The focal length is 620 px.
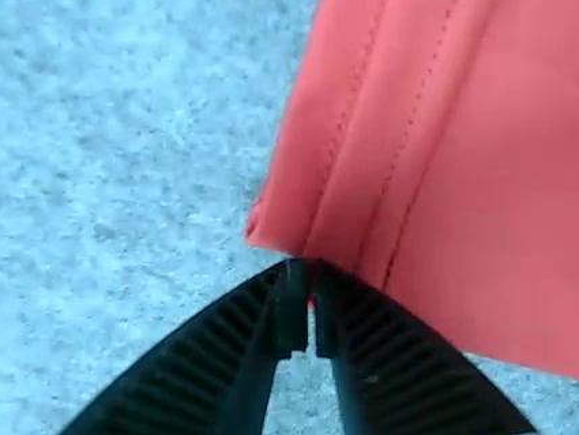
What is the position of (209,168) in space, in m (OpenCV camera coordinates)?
(-0.016, -0.010, 0.127)

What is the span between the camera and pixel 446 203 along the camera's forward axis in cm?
12.5

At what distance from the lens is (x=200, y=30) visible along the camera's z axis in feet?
0.369

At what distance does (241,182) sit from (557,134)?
6.4 centimetres

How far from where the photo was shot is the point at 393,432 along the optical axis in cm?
8.5

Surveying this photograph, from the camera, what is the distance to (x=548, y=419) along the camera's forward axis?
0.539ft

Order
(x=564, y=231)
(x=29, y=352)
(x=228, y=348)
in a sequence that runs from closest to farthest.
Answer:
1. (x=228, y=348)
2. (x=564, y=231)
3. (x=29, y=352)

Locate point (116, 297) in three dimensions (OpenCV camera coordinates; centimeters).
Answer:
(-3.9, 1.8, 14.7)

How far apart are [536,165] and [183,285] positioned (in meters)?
0.081

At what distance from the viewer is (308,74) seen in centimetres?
11.6

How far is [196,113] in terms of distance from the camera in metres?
0.121

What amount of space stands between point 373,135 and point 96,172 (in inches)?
2.24

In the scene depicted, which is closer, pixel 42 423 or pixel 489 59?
pixel 489 59

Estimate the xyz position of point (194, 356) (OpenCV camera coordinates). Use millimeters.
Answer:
(-15, 22, 102)

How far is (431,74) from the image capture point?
4.48 inches

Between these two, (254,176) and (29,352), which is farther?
(29,352)

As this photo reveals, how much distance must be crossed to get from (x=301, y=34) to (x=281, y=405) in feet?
0.317

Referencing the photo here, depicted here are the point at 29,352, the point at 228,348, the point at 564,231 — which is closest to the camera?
the point at 228,348

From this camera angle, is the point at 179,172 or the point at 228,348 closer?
the point at 228,348

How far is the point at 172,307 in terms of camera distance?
14.8 centimetres

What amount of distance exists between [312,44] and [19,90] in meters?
0.056

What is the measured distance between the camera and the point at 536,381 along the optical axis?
0.157 meters
